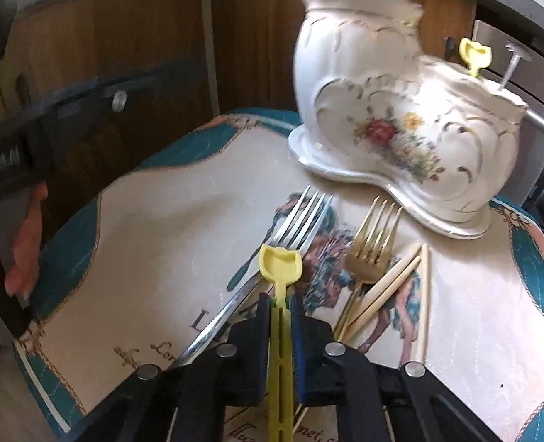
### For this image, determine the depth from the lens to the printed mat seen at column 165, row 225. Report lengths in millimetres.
178 millimetres

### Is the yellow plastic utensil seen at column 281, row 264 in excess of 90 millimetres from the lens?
yes

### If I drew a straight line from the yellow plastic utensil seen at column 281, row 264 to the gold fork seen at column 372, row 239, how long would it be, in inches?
2.6 inches

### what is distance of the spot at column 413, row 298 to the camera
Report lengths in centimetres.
13.2 centimetres

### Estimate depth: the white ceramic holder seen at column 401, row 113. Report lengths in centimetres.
13.1 centimetres

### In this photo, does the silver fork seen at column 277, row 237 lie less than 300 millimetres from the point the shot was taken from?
yes

